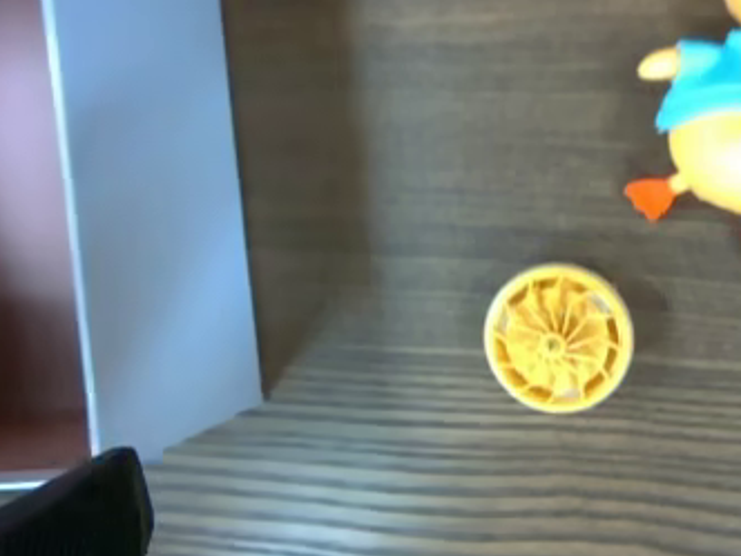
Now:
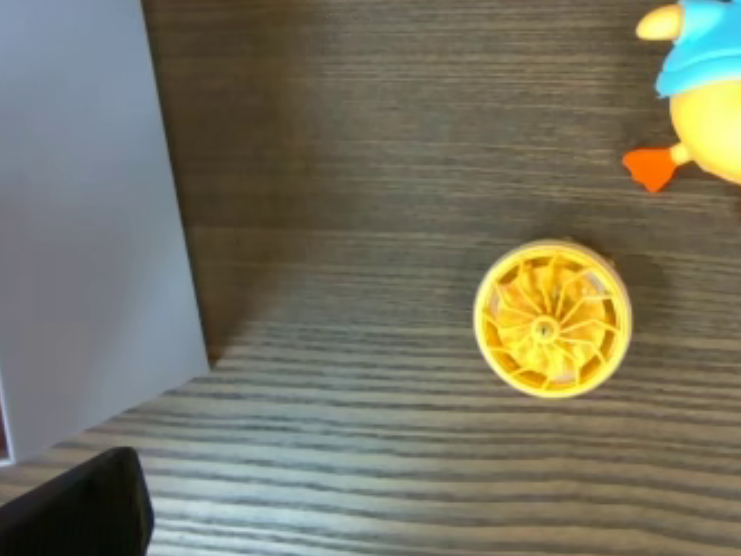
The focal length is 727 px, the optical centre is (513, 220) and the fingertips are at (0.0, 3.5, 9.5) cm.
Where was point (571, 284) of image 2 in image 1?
[576, 304]
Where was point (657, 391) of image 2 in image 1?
[656, 410]
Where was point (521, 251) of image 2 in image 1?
[529, 273]
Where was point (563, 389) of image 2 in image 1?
[568, 404]
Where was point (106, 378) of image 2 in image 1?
[170, 382]
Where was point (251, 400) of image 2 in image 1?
[287, 419]
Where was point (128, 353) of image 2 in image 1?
[189, 361]
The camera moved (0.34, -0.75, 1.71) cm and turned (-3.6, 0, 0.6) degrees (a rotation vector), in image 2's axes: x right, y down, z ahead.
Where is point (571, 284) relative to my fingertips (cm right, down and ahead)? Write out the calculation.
Match in image 1: (576, 304)
Lens distortion: small
Corrected for the turn = (576, 304) rotated by (3.6, 0, -0.6) degrees = (576, 257)
Parallax in y = 257 - 284 = -27 px
Pixels from centre = 257 - 220 = 37 px
Depth = (focal length * move down - pixels from centre * move ahead) / parallax = (727 * (-0.75) - 37 * 1.71) / (-27) = (-545.25 - 63.27) / (-27) = -608.52 / (-27) = 22.5 cm
Right of the camera = (x - centre x) * depth / focal length = (571 - 513) * 22.5 / 727 = 1.8 cm
Down from the camera = (y - centre y) * depth / focal length = (284 - 220) * 22.5 / 727 = 2.0 cm
From the fingertips = (right, down, depth) - fingertips = (1.8, 2.0, 22.5) - (0.0, 3.5, 9.5) = (1.8, -1.5, 13.0) cm
Would closing now pinch that exact spot? no
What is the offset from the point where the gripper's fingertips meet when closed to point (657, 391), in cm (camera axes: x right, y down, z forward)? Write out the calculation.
Match in image 1: (656, 410)
Lens distortion: small
Corrected for the turn = (656, 410) rotated by (3.6, 0, -0.6) degrees = (656, 360)
Parallax in y = 360 - 391 = -31 px
Pixels from centre = 360 - 220 = 140 px
Depth = (focal length * move down - pixels from centre * move ahead) / parallax = (727 * (-0.75) - 140 * 1.71) / (-31) = (-545.25 - 239.4) / (-31) = -784.65 / (-31) = 25.3 cm
Right of the camera = (x - centre x) * depth / focal length = (657 - 513) * 25.3 / 727 = 5.0 cm
Down from the camera = (y - centre y) * depth / focal length = (391 - 220) * 25.3 / 727 = 6.0 cm
From the fingertips = (right, down, depth) - fingertips = (5.0, 6.0, 25.3) - (0.0, 3.5, 9.5) = (5.0, 2.5, 15.8) cm
Would closing now pinch that exact spot? no
